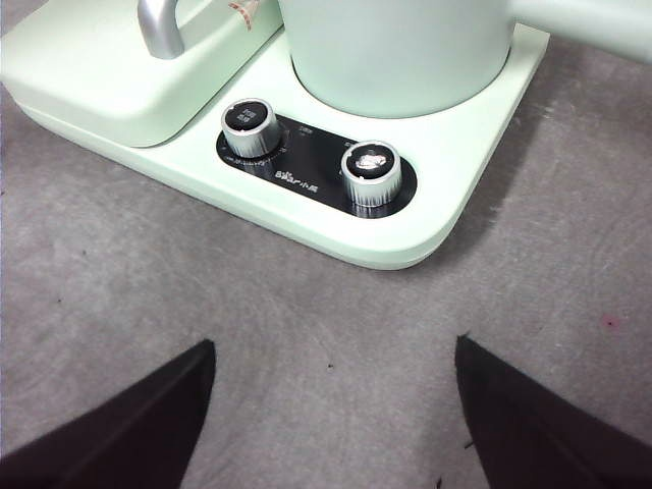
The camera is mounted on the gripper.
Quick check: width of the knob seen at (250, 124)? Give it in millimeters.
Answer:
I'd put it at 33 mm.
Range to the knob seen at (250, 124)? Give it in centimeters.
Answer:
That's 28 cm.
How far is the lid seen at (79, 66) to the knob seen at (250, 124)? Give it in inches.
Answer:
They're about 5 in apart.
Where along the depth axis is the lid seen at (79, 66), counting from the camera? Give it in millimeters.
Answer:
It's 306 mm away.
